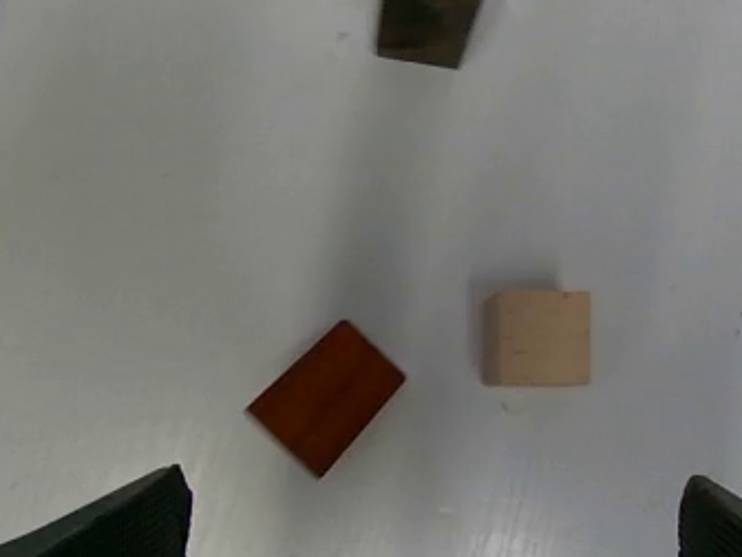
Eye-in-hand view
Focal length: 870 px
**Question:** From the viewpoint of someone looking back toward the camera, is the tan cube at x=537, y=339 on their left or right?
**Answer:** Left

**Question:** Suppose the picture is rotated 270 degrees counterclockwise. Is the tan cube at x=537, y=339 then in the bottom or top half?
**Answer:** Bottom

